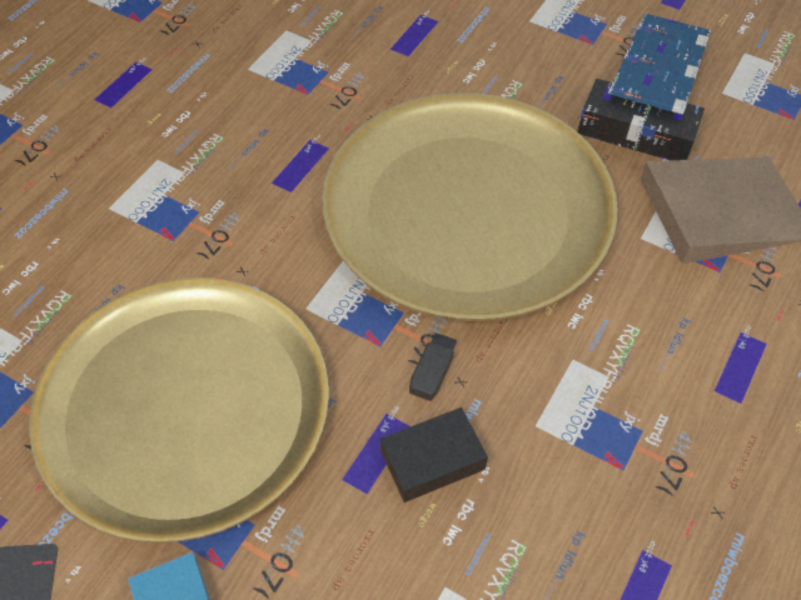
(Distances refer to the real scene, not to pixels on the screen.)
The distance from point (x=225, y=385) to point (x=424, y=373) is 116 mm.
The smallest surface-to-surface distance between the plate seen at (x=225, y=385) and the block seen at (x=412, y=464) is 32 mm.
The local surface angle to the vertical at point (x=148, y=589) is 90 deg.
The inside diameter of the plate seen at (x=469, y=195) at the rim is 187 mm.
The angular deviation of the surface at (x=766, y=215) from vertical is 79 deg.
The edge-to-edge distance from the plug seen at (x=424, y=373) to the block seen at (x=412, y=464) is 17 mm.
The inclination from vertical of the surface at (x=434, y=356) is 90 deg.
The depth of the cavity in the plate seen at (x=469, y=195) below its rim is 15 mm.
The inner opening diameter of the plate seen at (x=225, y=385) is 164 mm.
